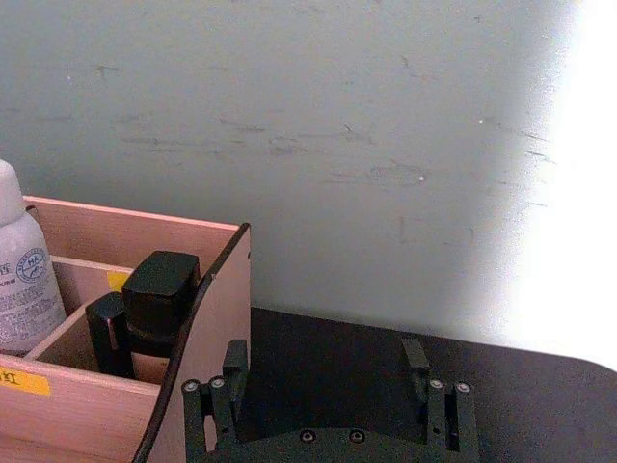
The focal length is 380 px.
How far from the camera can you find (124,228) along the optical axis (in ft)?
0.899

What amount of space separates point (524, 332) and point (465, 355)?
7.2 centimetres

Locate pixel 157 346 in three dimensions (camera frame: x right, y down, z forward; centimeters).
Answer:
(-7.4, 5.8, 18.9)

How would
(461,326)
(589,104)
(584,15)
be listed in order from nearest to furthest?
(584,15) < (589,104) < (461,326)

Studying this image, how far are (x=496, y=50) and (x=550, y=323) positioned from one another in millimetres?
260

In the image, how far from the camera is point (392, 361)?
1.118ft

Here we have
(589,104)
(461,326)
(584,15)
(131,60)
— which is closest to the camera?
(584,15)

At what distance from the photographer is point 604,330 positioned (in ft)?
1.185

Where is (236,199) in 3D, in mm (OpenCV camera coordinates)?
(-66, -31, 361)

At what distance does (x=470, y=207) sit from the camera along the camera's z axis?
13.00 inches

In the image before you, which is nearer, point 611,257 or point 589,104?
point 589,104

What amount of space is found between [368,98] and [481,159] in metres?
0.106

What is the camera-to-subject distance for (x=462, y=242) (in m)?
0.345

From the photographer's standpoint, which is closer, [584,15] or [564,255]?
[584,15]

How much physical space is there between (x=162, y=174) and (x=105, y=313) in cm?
19.5

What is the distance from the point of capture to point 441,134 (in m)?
0.308

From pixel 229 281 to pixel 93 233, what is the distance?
12.3 cm

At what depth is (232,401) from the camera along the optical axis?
131mm

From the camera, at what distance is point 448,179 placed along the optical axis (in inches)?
12.71

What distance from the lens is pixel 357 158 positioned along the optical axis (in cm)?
32.7

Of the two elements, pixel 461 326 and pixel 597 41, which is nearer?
pixel 597 41

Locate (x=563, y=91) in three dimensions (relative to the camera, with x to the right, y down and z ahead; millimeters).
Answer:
(193, -106, 282)

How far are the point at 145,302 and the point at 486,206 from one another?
28.2cm
